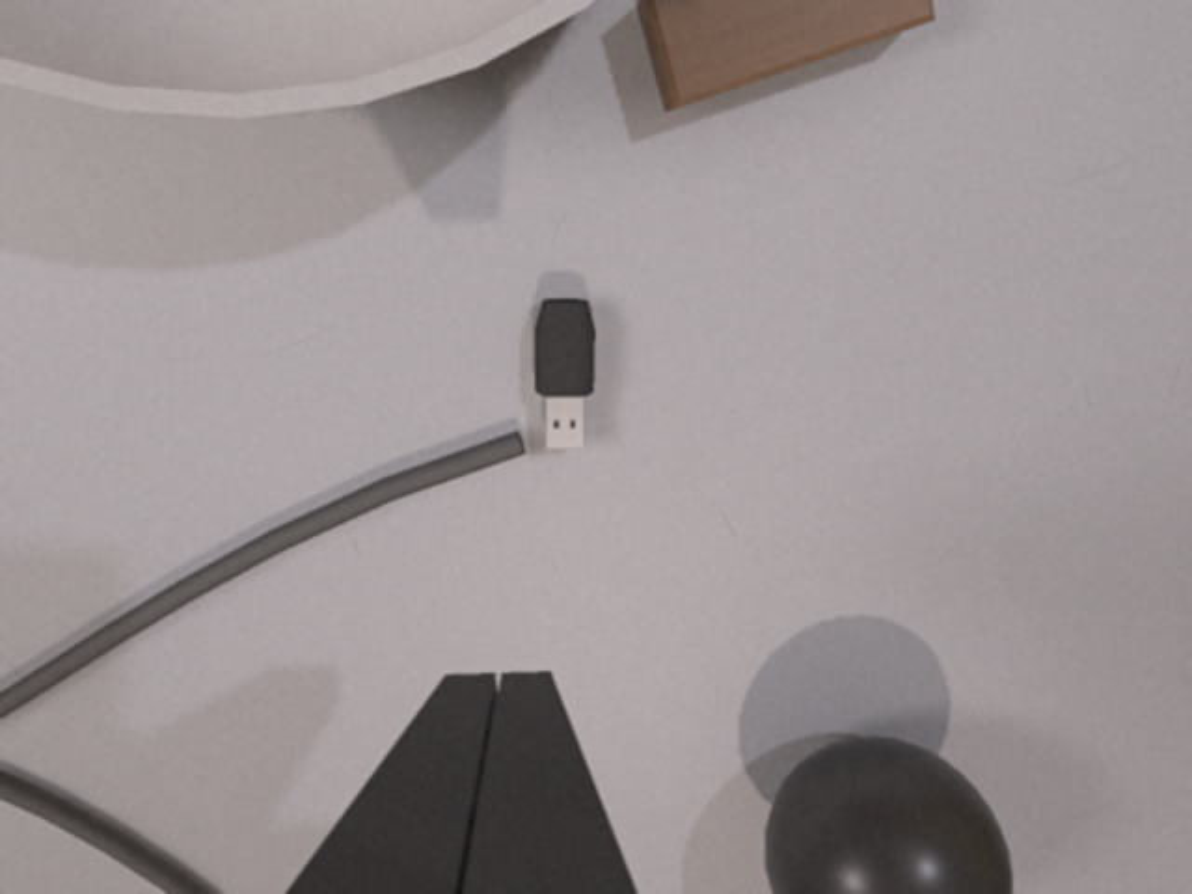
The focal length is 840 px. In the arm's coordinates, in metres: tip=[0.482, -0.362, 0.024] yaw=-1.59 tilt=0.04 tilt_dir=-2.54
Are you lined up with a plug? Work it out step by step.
Plug: at (565, 367)
Going straight down, the gripper lands at: (517, 467)
Offset right in the picture: about 0.012 m
Offset up in the picture: about 0.025 m
Picture right, in the arm's axes = (cos(yaw), sin(yaw)) = (cos(-1.59), sin(-1.59)) = (-0.019, -1.000)
Picture up, in the arm's axes = (-sin(yaw), cos(yaw)) = (1.000, -0.019)
Move = offset right * picture right + offset up * picture up = 0.012 * (-0.019, -1.000) + 0.025 * (1.000, -0.019) = (0.025, -0.012) m
Goal = tip + move = (0.482, -0.362) + (0.025, -0.012) = (0.507, -0.374) m
Distance to move = sqrt(0.025^2 + (-0.012)^2) = 0.028 m
Lined up (within 0.02 m)? 0.028 >= 0.02, so no
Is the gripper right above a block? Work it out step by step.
Block: at (758, 38)
Going straight down, the gripper lands at: (517, 467)
Offset right in the picture: about 0.048 m
Offset up in the picture: about 0.088 m
Picture right, in the arm's axes = (cos(yaw), sin(yaw)) = (cos(-1.59), sin(-1.59)) = (-0.019, -1.000)
Picture up, in the arm's axes = (-sin(yaw), cos(yaw)) = (1.000, -0.019)
Move = offset right * picture right + offset up * picture up = 0.048 * (-0.019, -1.000) + 0.088 * (1.000, -0.019) = (0.087, -0.050) m
Goal = tip + move = (0.482, -0.362) + (0.087, -0.050) = (0.569, -0.412) m
Distance to move = sqrt(0.087^2 + (-0.050)^2) = 0.100 m
Lined up (within 0.02 m)? 0.100 >= 0.02, so no
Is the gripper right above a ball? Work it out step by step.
Ball: at (883, 826)
Going straight down, the gripper lands at: (517, 467)
Offset right in the picture: about 0.077 m
Offset up in the picture: about -0.071 m
Picture right, in the arm's axes = (cos(yaw), sin(yaw)) = (cos(-1.59), sin(-1.59)) = (-0.019, -1.000)
Picture up, in the arm's axes = (-sin(yaw), cos(yaw)) = (1.000, -0.019)
Move = offset right * picture right + offset up * picture up = 0.077 * (-0.019, -1.000) + (-0.071) * (1.000, -0.019) = (-0.072, -0.076) m
Goal = tip + move = (0.482, -0.362) + (-0.072, -0.076) = (0.410, -0.438) m
Distance to move = sqrt((-0.072)^2 + (-0.076)^2) = 0.105 m
Lined up (within 0.02 m)? 0.105 >= 0.02, so no
